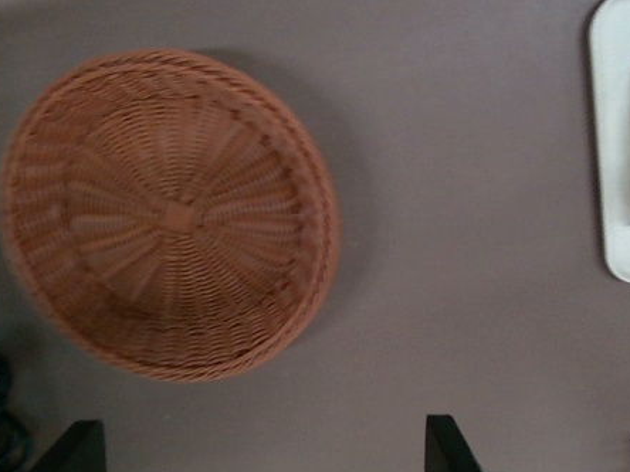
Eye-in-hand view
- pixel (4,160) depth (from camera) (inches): 18.5
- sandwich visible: No.
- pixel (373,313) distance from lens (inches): 21.4
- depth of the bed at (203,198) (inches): No bed in this image.
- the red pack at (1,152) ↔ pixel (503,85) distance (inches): No red pack visible.
